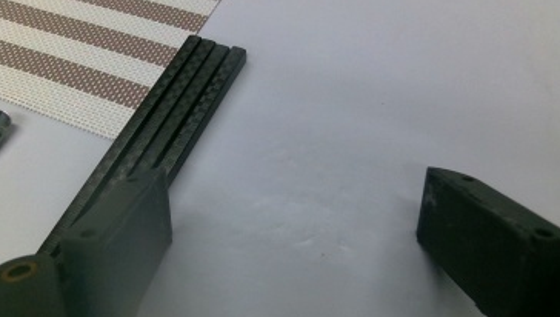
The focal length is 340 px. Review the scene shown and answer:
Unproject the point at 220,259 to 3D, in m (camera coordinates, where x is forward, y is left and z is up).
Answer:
(0.098, 0.018, -0.030)

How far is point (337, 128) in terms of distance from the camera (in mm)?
122

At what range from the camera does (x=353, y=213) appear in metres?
0.106

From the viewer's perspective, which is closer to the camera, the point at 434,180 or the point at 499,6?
the point at 434,180

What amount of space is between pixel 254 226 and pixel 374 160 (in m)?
0.047

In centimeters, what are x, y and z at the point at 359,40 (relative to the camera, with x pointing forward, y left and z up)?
(14.4, -3.3, 5.0)

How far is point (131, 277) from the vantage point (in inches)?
2.56

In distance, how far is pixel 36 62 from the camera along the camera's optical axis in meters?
0.134

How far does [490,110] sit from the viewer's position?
0.420ft

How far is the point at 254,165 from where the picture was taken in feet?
0.372

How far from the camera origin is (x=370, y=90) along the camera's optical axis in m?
0.131

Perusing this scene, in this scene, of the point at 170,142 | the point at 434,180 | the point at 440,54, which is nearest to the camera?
the point at 434,180

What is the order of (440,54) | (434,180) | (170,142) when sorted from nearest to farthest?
(434,180), (170,142), (440,54)

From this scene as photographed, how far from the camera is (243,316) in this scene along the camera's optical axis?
90 millimetres

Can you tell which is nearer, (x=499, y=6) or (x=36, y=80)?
(x=36, y=80)

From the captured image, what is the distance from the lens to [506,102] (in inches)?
5.13

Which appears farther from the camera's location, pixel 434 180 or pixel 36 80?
pixel 36 80

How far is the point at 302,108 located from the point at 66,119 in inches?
3.45

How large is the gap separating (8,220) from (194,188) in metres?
0.059

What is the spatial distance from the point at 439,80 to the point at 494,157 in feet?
0.119

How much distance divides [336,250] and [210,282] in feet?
0.125

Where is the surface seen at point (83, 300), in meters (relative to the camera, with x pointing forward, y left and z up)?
(0.055, 0.034, -0.025)

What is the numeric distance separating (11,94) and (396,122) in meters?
0.147
